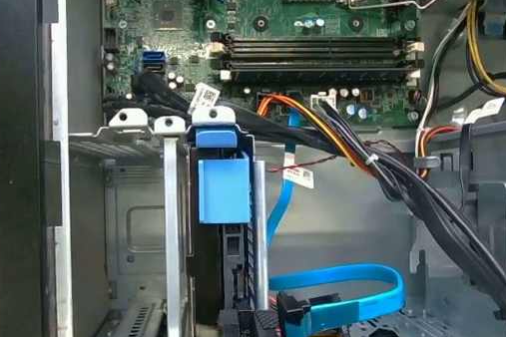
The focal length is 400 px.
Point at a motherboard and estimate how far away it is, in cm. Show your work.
Position in the image: (240, 12)
Edge pixels: (104, 29), (417, 29)
Size in the image = 417 - 104 = 313 px
Actual size ≈ 24.2 cm
Depth = focal length × actual size / size in the image = 400 × 24.2 / 313 = 30.9 cm
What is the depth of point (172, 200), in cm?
16.2
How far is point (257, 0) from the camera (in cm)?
30.4
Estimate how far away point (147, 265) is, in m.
0.311
